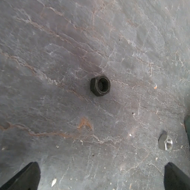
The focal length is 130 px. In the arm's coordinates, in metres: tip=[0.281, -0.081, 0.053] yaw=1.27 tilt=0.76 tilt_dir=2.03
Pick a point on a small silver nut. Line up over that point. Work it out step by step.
Small silver nut: at (165, 143)
Spot straight below the gripper: (74, 151)
Offset right in the picture ≈ 0.154 m
Offset up in the picture ≈ -0.016 m, after correcting for the viewing angle (in raw pixels, the point is above the landing spot)
Picture right, in the arm's axes = (cos(yaw), sin(yaw)) = (cos(1.27), sin(1.27)) = (0.296, 0.955)
Picture up, in the arm's axes = (-sin(yaw), cos(yaw)) = (-0.955, 0.296)
Move = offset right × picture right + offset up × picture up = 0.154 × (0.296, 0.955) + (-0.016) × (-0.955, 0.296) = (0.061, 0.142) m
Goal = tip + move = (0.281, -0.081) + (0.061, 0.142) = (0.342, 0.061) m
Distance to move = √(0.061² + 0.142²) = 0.155 m
Lined up already (within 0.02 m)? 0.155 ≥ 0.02, so no
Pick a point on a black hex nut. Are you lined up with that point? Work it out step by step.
Black hex nut: at (100, 86)
Spot straight below the gripper: (74, 151)
Offset right in the picture ≈ 0.029 m
Offset up in the picture ≈ 0.066 m
Picture right, in the arm's axes = (cos(yaw), sin(yaw)) = (cos(1.27), sin(1.27)) = (0.296, 0.955)
Picture up, in the arm's axes = (-sin(yaw), cos(yaw)) = (-0.955, 0.296)
Move = offset right × picture right + offset up × picture up = 0.029 × (0.296, 0.955) + 0.066 × (-0.955, 0.296) = (-0.054, 0.047) m
Goal = tip + move = (0.281, -0.081) + (-0.054, 0.047) = (0.227, -0.034) m
Distance to move = √((-0.054)² + 0.047²) = 0.072 m
Lined up (within 0.02 m)? 0.072 ≥ 0.02, so no
